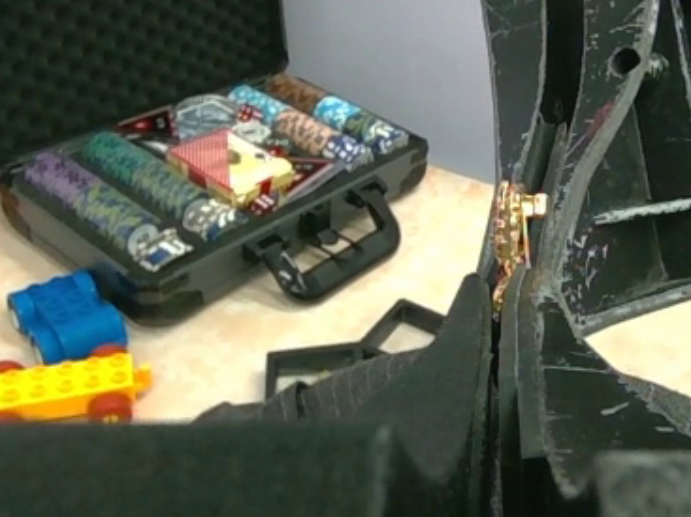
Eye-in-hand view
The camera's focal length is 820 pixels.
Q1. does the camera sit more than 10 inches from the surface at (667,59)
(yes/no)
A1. no

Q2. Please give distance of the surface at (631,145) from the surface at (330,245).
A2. 21.1 inches

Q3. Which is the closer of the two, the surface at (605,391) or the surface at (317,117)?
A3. the surface at (605,391)

